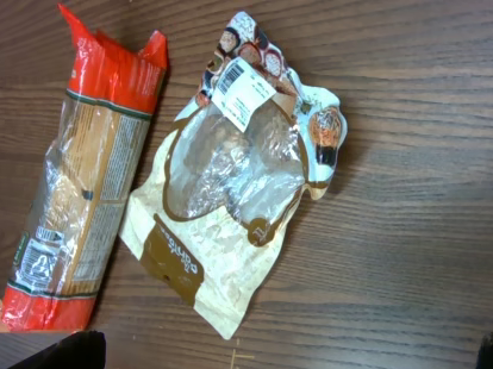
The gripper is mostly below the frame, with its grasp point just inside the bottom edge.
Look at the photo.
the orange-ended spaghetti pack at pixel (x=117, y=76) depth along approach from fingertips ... 24.4 centimetres
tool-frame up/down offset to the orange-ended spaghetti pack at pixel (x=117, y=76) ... Up by 4.3 centimetres
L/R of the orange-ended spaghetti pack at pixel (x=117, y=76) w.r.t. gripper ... Left
